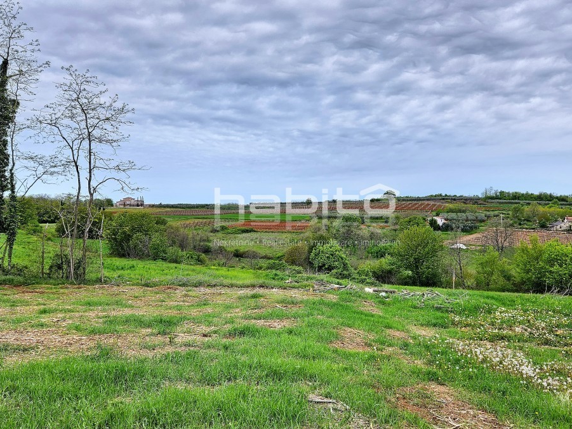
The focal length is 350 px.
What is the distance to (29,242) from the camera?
2804cm

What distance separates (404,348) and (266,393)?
4308 millimetres

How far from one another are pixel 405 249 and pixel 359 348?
3350 cm

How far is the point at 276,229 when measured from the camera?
5816cm

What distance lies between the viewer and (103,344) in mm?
6530

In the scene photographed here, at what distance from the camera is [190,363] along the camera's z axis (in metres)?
5.36

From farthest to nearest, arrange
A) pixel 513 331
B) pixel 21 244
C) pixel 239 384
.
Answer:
1. pixel 21 244
2. pixel 513 331
3. pixel 239 384

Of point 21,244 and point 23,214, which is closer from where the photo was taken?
point 23,214

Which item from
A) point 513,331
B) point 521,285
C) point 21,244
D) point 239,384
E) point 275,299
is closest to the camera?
point 239,384

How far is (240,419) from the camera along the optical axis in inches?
143

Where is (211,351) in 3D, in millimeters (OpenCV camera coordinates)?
(-1253, 2345, 6098)

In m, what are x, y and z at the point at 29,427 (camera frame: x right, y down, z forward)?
(-2.38, 1.99, 3.43)

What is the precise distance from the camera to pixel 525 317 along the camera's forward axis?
10603mm

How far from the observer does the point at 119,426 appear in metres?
3.48

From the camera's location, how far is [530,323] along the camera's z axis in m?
10.0

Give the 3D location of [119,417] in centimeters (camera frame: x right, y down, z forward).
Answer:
(-166, 204, 362)

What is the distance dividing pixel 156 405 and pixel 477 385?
4695mm

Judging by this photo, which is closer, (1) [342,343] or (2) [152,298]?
(1) [342,343]

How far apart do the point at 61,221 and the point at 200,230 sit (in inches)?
1332

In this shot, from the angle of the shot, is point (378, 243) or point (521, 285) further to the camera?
point (378, 243)

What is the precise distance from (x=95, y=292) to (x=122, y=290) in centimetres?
102

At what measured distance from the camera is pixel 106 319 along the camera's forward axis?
8.77 m

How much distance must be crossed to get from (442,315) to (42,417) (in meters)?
10.9
